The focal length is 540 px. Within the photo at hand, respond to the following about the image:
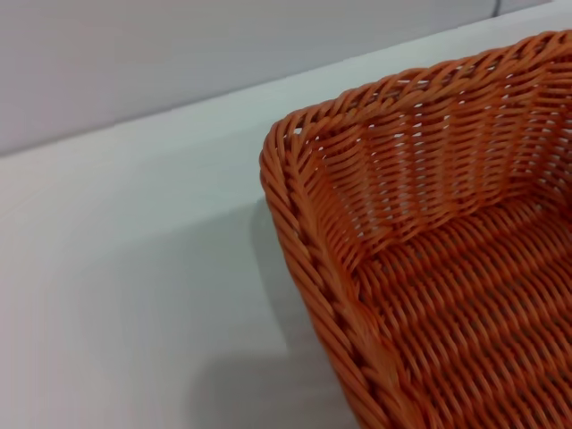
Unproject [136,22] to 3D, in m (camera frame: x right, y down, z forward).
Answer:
(-0.090, -0.121, 0.342)

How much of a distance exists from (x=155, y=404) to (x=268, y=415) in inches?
2.23

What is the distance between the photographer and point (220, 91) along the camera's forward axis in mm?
408

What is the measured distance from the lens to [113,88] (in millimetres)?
375

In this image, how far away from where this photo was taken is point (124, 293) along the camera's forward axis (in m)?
0.310

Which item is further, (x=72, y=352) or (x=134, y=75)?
(x=134, y=75)

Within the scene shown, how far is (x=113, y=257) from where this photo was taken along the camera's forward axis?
326 mm

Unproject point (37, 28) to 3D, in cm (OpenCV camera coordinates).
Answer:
(-14.3, -11.1, 32.4)

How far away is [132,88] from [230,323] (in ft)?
0.608

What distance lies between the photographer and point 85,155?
0.378 meters

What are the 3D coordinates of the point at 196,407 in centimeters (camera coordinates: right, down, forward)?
(-4.1, 9.4, 27.0)

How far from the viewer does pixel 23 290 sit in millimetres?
315

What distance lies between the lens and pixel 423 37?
43.6cm

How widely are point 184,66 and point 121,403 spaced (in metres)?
0.225

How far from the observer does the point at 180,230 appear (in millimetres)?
336

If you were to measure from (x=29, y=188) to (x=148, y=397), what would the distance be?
17.3 cm

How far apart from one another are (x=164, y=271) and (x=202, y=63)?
6.07 inches

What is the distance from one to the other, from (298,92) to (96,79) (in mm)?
142

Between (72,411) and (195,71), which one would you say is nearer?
(72,411)

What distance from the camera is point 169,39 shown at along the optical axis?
360mm

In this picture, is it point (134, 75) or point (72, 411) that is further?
point (134, 75)
